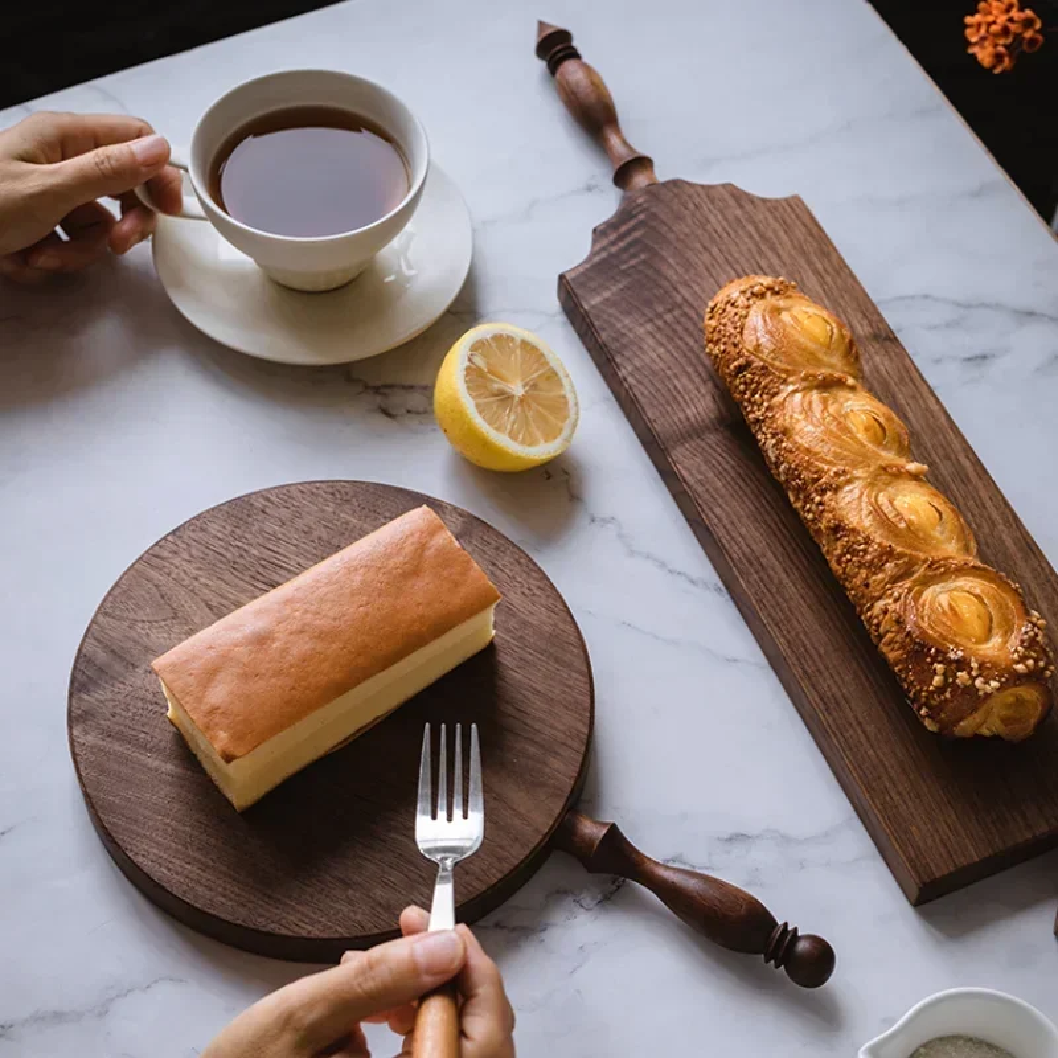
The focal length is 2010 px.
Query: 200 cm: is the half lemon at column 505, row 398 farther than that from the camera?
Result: nope
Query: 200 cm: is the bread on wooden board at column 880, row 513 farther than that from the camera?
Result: nope
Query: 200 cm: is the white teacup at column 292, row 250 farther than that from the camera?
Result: nope
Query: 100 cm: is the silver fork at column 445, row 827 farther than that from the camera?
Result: nope
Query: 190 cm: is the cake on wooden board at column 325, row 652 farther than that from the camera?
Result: nope
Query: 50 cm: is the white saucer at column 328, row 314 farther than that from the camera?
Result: yep
